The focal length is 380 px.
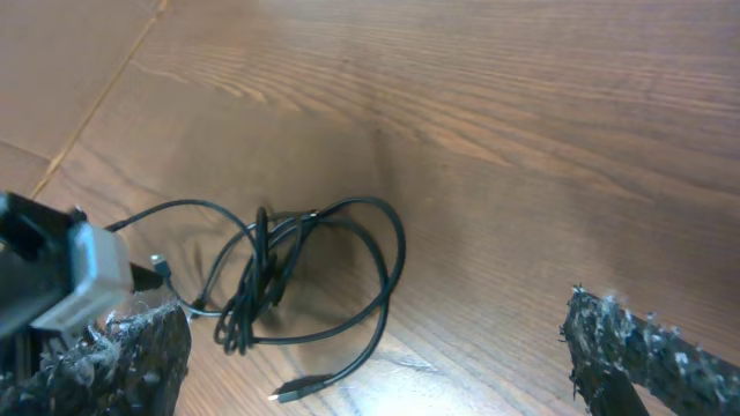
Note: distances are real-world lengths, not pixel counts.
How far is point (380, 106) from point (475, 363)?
0.912 feet

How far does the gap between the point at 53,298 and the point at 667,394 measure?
0.231 meters

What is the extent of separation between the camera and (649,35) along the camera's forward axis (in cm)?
31.3

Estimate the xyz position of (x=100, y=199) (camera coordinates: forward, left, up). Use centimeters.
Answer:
(64.7, 46.3, 1.2)

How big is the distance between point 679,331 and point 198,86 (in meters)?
0.684

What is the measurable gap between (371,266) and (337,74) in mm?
260

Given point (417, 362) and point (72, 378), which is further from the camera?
point (417, 362)

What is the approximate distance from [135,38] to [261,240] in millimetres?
720

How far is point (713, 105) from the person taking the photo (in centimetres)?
27.2

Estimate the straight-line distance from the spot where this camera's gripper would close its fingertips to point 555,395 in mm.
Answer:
224

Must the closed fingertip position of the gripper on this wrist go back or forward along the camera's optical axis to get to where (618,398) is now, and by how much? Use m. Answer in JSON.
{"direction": "back", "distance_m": 0.018}

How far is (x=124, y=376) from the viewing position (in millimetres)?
71

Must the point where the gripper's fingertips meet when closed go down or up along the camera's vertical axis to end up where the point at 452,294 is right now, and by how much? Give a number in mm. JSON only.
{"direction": "down", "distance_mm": 38}

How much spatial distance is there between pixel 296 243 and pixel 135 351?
1.073ft

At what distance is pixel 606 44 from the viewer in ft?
1.075

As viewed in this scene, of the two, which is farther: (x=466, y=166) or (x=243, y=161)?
(x=243, y=161)

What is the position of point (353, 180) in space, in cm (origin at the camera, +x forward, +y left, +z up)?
(40.1, 1.4, 2.7)

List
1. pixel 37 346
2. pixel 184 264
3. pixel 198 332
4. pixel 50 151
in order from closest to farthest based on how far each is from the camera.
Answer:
pixel 37 346, pixel 198 332, pixel 184 264, pixel 50 151

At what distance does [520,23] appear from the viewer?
0.377 metres

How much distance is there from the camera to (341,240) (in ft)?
1.247

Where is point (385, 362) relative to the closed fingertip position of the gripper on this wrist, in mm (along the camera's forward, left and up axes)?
(219, -16, -96)

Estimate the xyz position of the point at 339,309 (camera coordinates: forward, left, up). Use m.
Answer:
(0.353, 0.025, -0.097)

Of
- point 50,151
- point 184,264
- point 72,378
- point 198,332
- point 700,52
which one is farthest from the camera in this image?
point 50,151

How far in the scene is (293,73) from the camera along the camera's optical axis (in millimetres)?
522

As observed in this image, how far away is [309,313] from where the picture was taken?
1.199 feet

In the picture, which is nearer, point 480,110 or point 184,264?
point 480,110

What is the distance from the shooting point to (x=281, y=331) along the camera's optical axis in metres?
0.373
